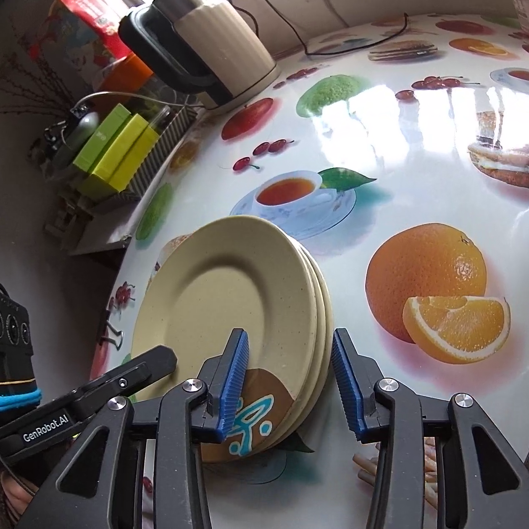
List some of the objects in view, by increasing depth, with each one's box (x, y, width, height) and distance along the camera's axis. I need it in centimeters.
- beige plate: [132, 216, 185, 246], 14.4 cm
- green box: [73, 104, 58, 68], 34.3 cm

